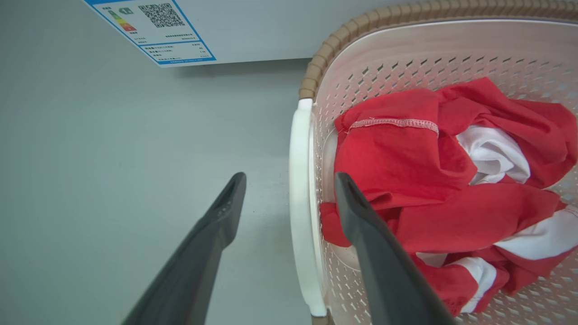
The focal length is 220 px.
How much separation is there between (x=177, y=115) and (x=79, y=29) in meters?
0.199

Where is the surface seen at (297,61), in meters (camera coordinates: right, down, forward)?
(0.011, -0.144, 0.282)

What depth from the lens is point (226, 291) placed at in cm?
25.7

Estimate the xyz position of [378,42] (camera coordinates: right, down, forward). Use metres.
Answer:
(0.063, -0.092, 0.153)

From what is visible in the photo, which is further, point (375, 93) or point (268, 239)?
point (268, 239)

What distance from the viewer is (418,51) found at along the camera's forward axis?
0.537 ft

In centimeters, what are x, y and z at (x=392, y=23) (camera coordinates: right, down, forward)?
(6.8, -9.9, 14.2)

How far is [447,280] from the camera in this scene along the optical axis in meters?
0.143

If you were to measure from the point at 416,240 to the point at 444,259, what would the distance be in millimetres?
34

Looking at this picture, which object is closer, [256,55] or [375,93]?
[375,93]

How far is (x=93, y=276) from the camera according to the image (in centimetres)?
25.9

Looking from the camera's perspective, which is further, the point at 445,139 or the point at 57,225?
the point at 57,225

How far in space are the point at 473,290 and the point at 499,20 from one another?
181 mm

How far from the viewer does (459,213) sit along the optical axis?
17.2cm

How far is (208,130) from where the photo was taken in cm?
27.8

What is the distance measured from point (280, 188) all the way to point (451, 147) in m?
0.175

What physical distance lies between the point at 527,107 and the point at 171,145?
14.66 inches

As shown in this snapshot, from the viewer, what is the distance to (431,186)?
178 millimetres

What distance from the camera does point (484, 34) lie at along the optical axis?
0.489ft

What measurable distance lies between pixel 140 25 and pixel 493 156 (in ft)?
1.161

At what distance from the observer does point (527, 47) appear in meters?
0.157
